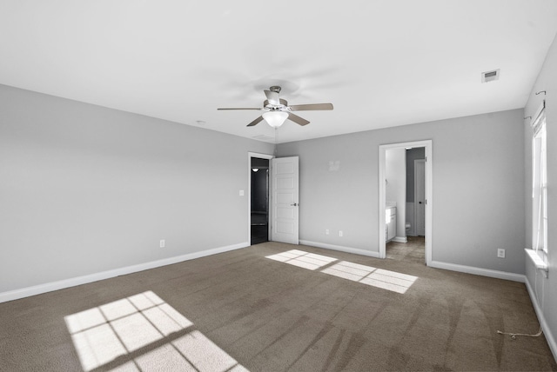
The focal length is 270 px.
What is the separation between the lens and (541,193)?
288 cm

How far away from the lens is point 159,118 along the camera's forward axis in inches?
178

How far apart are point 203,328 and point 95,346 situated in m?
0.87

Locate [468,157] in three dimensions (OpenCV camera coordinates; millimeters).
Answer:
(2975, -443, 4176)

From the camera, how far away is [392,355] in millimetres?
2100

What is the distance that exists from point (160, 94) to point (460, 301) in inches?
174

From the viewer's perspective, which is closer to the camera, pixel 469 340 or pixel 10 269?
pixel 469 340

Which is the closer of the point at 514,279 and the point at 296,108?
the point at 296,108

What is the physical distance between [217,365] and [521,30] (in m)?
3.38

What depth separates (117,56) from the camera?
2.42 meters

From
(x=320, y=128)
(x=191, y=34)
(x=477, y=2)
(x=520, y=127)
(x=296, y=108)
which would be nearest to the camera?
(x=477, y=2)

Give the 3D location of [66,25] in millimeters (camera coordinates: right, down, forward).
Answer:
(-1587, -1203, 1999)

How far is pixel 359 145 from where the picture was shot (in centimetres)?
539

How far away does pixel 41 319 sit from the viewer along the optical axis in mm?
2662

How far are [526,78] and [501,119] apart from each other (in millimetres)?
1288

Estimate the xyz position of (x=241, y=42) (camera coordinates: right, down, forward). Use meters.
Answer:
(-0.30, -1.18, 2.19)

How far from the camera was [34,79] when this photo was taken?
9.68 ft

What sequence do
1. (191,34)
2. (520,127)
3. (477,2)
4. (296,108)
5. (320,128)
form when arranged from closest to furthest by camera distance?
(477,2), (191,34), (296,108), (520,127), (320,128)

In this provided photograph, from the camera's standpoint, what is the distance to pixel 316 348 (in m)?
2.18

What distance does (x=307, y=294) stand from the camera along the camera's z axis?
10.8ft

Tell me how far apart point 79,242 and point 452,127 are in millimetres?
5821

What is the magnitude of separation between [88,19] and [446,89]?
3580 millimetres

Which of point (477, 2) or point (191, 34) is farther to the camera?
point (191, 34)
